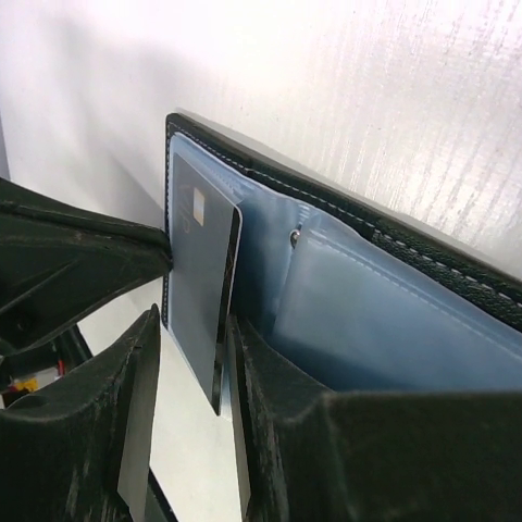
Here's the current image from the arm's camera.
<question>Should the TCP slide left or right to align with the card holder at column 356, row 315? Tell me briefly.</question>
<answer>Right!</answer>
<question>Give the depth of the card holder at column 356, row 315 relative to the camera. Tell me briefly.</question>
<answer>9.4 cm or so.</answer>
